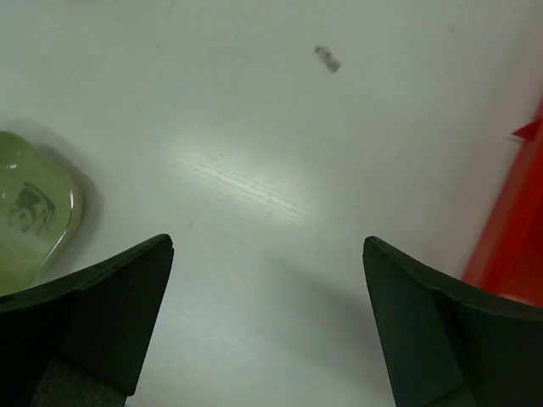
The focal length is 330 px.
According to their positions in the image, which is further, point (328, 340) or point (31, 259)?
point (31, 259)

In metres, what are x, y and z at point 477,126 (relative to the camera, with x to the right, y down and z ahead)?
(0.173, -0.065, 0.288)

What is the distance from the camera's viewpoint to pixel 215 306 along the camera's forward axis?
0.31m

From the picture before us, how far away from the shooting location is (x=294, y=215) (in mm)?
305

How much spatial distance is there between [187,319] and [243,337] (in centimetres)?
5.6

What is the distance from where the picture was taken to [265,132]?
12.46 inches

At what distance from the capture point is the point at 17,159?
350 mm

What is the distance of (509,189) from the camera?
0.25 meters

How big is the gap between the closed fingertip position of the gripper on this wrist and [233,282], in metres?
0.17

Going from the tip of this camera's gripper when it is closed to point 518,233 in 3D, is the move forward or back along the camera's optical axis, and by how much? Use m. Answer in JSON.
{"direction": "forward", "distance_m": 0.060}

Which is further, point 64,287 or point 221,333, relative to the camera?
point 221,333

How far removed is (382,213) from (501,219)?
90 millimetres

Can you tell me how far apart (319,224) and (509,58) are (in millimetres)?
221

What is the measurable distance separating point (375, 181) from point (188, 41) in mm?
233

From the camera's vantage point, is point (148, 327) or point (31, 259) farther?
point (31, 259)

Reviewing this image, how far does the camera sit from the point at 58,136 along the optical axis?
0.35 meters

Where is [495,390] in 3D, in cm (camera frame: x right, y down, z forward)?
(4.1, 3.6, 6.2)

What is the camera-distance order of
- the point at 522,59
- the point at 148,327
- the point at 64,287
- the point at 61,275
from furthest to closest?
the point at 61,275 → the point at 522,59 → the point at 148,327 → the point at 64,287

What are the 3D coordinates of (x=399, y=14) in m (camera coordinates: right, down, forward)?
(0.112, -0.173, 0.307)

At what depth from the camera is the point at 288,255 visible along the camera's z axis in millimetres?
303

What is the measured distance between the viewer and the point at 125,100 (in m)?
0.34

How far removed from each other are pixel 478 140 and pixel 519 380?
27.9cm

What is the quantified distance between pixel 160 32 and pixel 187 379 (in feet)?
1.13

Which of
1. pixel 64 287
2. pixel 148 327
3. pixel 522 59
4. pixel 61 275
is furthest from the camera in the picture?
pixel 61 275

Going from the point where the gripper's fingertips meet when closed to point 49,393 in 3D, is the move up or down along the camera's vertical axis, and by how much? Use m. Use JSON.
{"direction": "down", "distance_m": 0.024}

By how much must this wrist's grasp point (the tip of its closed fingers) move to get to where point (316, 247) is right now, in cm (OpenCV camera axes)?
(4.0, 2.2, 15.1)

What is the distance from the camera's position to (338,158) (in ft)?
1.00
